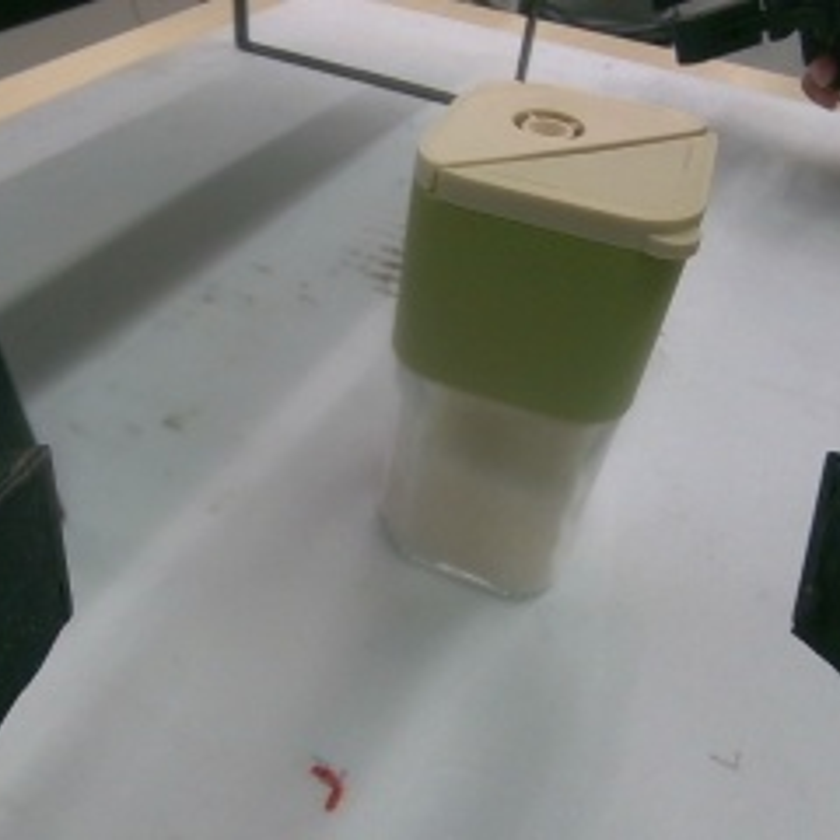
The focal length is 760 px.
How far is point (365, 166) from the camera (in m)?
0.424
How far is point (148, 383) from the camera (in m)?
0.288
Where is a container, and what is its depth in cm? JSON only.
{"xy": [544, 334], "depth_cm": 16.3}
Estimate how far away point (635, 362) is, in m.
0.164
